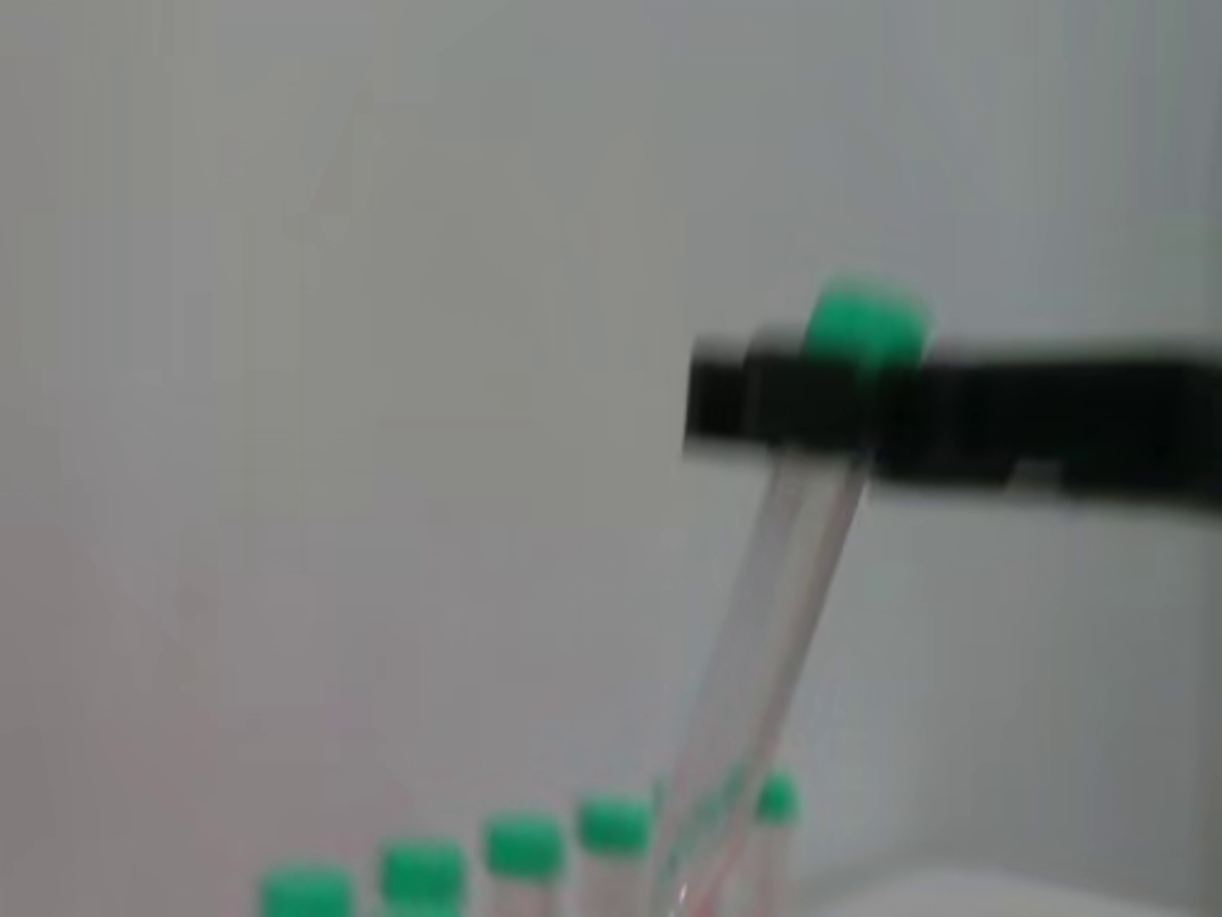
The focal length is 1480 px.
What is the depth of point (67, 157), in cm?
45.3
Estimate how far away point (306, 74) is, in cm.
51.4
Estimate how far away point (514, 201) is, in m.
0.586
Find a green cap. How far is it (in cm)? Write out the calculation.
Pixel: (521, 844)
Opposite edges: (485, 847), (560, 847)
Apparent size = 560 − 485 = 75 px
True size ≈ 2.1 cm
Depth = focal length × true size / apparent size = 1480 × 2.1 / 75 = 41.4 cm
